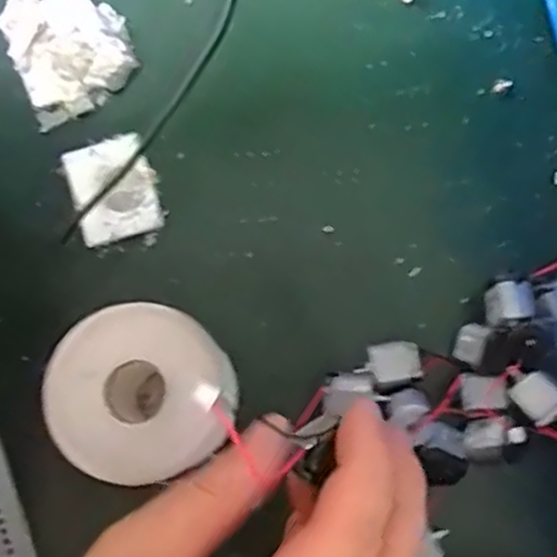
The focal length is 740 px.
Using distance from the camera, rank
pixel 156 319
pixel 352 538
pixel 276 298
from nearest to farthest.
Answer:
1. pixel 352 538
2. pixel 156 319
3. pixel 276 298

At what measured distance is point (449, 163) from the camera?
34.9cm

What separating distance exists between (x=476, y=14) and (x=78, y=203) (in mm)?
209

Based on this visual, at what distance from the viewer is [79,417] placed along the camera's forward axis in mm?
265

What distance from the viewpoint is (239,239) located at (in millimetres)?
341

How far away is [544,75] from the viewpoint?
35.5 cm

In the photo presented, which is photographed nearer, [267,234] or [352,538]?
[352,538]

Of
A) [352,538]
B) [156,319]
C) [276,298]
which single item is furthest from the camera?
[276,298]

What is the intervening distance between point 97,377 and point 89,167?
118 mm

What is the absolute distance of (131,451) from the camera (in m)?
0.260

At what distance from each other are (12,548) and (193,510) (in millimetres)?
166

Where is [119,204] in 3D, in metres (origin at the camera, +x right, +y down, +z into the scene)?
(-0.072, -0.033, 0.342)

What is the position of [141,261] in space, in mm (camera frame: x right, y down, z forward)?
(-62, -8, 340)

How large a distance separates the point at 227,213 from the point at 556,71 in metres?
0.173

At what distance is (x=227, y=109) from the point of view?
0.354 meters

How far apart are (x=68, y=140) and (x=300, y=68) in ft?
0.376

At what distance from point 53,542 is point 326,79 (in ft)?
0.798

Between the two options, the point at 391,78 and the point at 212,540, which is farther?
the point at 391,78

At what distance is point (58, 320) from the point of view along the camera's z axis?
33.5 cm

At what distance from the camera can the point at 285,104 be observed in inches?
14.05

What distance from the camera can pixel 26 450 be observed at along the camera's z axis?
0.322 m

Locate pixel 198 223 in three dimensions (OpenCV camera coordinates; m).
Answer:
(-0.037, -0.025, 0.342)

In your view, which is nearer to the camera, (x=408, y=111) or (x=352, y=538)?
(x=352, y=538)
